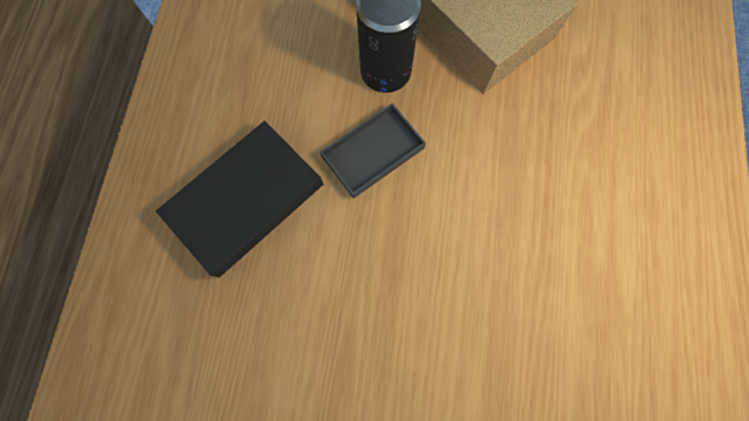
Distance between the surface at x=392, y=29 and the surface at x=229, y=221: 26.6 centimeters
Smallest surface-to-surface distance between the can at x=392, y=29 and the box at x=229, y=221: 12.8 centimeters
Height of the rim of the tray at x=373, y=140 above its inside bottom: 1.3 centimeters
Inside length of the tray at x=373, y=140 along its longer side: 10.3 centimeters
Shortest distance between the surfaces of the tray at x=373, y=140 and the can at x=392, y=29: 2.1 centimeters
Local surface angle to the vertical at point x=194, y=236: 90 degrees
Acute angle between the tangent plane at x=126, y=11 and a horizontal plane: 90 degrees
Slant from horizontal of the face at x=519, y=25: 0 degrees
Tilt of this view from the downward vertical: 14 degrees
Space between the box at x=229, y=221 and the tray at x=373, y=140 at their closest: 1.8 centimeters
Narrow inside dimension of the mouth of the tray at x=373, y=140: 6.2 centimeters
